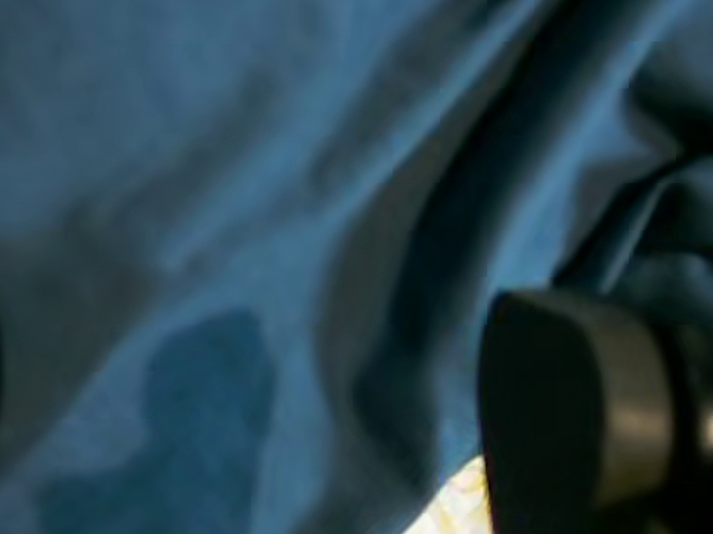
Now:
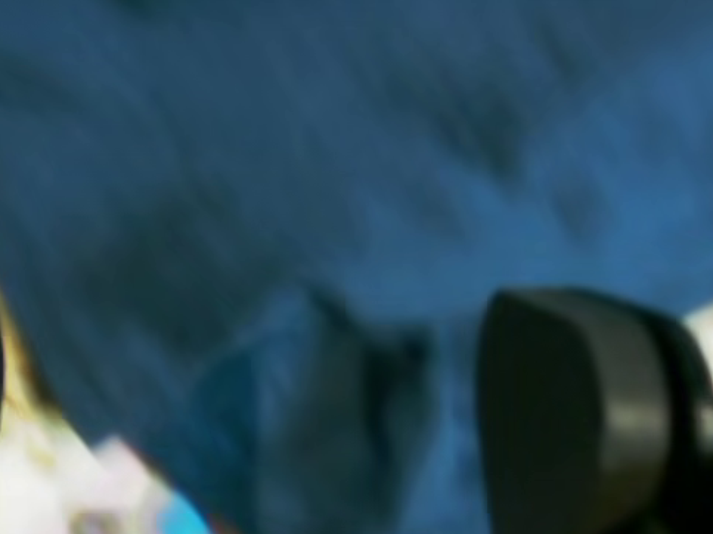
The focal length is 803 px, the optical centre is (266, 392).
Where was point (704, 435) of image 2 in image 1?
on the gripper
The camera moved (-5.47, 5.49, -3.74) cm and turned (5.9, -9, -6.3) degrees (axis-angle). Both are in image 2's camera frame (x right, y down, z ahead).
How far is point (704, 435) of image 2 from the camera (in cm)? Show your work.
Same point in image 1: it moves with the camera, so can't triangulate
Estimated depth ≈ 7.3 cm
